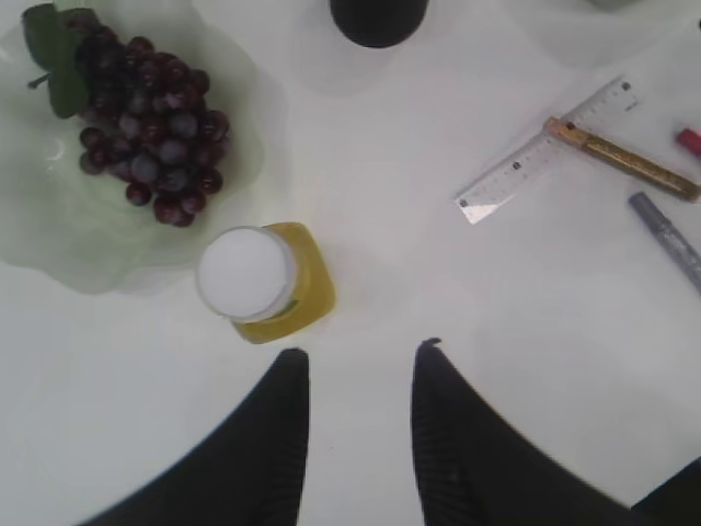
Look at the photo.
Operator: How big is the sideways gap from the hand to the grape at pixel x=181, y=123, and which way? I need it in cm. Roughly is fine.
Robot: left: 12
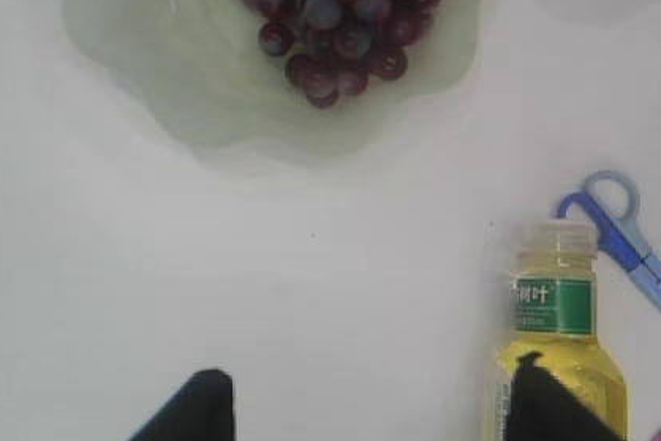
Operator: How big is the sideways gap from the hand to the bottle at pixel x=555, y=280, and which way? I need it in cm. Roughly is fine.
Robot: right: 10
